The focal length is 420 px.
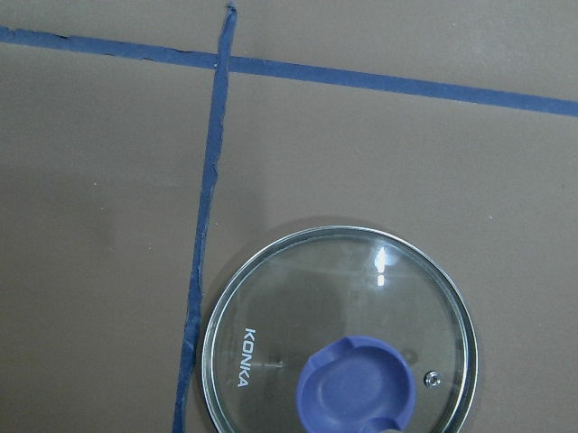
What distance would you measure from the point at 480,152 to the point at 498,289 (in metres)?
0.091

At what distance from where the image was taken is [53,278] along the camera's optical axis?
26.5 centimetres

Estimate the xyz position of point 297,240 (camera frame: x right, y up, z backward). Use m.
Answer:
(0.005, -0.014, -0.266)

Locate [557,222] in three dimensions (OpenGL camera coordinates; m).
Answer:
(0.177, -0.002, -0.276)

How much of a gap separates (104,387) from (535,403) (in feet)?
0.921

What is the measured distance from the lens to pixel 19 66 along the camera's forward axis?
262 mm

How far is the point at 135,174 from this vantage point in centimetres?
26.5

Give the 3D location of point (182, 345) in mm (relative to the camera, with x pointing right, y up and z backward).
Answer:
(-68, -80, -268)

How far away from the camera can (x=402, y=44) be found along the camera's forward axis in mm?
270

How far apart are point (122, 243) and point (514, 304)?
0.843 ft

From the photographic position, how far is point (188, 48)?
0.266 metres

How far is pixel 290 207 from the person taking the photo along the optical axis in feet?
0.882

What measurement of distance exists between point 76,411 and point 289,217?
0.601ft

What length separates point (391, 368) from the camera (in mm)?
219

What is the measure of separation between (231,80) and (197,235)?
101 millimetres

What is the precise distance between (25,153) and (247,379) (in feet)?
0.653

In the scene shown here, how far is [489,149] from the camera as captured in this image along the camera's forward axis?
27.4cm

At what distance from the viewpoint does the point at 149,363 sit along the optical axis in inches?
10.51
